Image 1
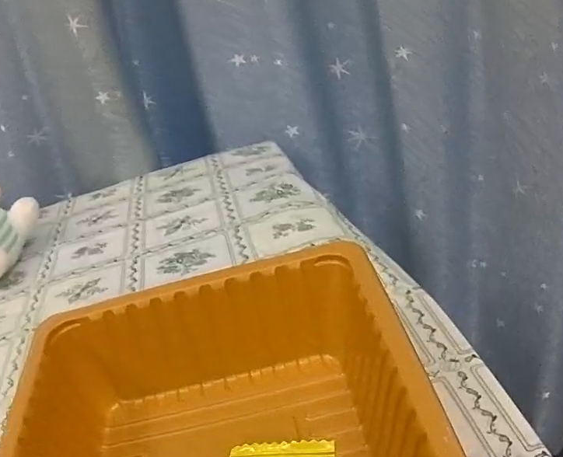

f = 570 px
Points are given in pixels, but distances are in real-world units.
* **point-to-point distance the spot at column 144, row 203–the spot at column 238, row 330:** 35 cm
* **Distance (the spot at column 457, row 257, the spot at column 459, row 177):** 14 cm
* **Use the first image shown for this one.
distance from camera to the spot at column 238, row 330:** 36 cm
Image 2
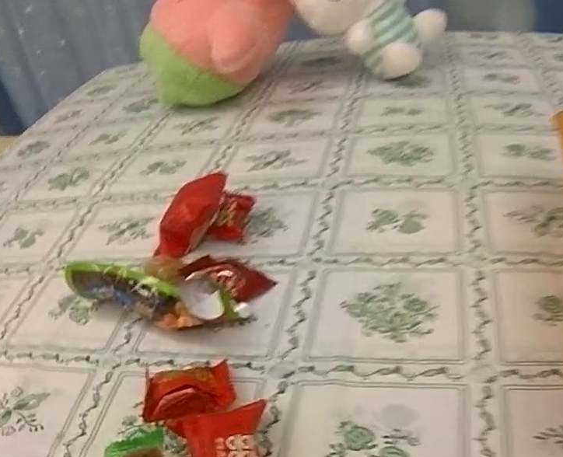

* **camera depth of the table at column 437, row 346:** 28 cm
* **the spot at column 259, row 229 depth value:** 40 cm
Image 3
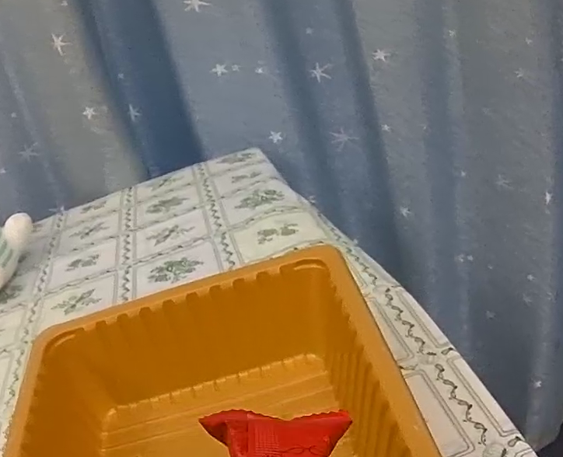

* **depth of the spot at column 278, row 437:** 13 cm
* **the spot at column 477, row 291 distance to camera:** 94 cm
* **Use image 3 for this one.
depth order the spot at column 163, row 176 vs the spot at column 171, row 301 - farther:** the spot at column 163, row 176
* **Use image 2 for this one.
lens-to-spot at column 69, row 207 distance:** 48 cm
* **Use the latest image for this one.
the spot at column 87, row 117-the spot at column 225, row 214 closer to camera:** the spot at column 225, row 214
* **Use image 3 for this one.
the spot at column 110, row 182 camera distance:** 79 cm
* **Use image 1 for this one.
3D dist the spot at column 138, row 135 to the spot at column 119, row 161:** 4 cm
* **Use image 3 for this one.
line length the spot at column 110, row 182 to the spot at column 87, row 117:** 10 cm
